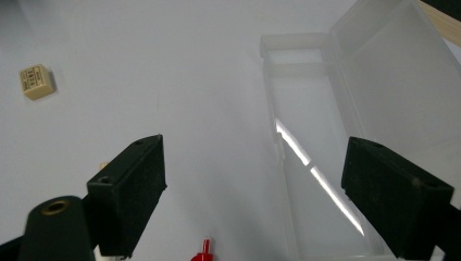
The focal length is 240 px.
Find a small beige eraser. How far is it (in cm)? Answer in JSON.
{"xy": [34, 75], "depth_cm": 23.5}
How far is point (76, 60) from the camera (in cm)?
26.2
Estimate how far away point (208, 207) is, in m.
0.185
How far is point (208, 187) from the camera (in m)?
0.192
